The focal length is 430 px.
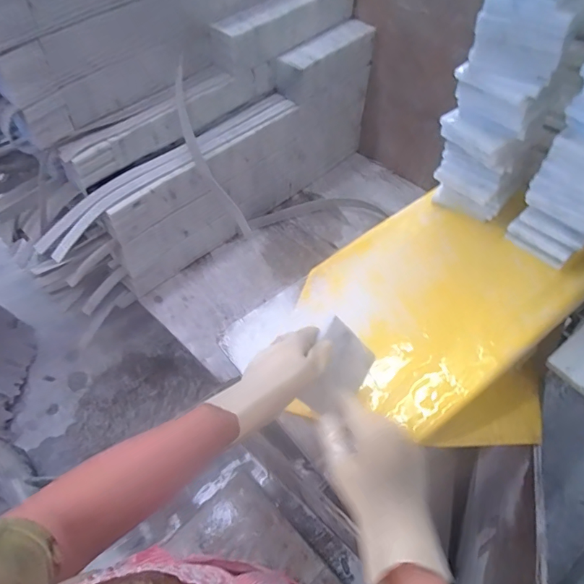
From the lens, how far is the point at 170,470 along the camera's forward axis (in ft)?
1.235

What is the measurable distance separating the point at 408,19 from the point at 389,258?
103.1 cm

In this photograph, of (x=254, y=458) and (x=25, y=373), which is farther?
(x=25, y=373)

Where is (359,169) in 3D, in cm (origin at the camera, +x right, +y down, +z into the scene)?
(27.1, -47.2, 171.7)

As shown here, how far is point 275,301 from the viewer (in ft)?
2.210

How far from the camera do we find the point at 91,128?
1226 mm

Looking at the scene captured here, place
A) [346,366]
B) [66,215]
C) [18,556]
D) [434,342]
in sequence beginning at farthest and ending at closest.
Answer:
[66,215] → [434,342] → [346,366] → [18,556]

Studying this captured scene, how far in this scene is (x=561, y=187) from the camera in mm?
588

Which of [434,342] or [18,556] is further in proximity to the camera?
[434,342]

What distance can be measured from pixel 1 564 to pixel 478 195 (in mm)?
703

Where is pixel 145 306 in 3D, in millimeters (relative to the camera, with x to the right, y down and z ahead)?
(-450, 50, 1391)

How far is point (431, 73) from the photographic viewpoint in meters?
1.408

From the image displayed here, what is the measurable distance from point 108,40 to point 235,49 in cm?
32.7

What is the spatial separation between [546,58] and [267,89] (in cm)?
104.9

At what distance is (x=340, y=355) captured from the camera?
491 mm

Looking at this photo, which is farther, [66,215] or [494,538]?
[66,215]

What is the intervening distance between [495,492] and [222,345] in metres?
0.620

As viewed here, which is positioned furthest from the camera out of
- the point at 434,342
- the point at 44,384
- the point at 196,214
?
the point at 44,384

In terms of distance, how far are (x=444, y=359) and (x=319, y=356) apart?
0.753 ft

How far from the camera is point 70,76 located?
115.4 centimetres

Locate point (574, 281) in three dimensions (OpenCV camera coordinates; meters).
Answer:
(0.433, -0.015, 0.630)

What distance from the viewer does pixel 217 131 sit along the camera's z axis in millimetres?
1338

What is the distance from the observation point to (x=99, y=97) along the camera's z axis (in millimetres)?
1206
